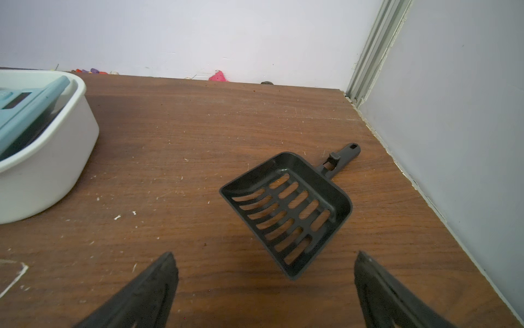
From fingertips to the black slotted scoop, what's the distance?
12.5 centimeters
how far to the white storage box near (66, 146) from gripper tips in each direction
Left: 18.9 centimeters, then up: 2.0 centimeters, then forward: 9.7 centimeters
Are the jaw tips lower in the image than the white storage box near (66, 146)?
Yes
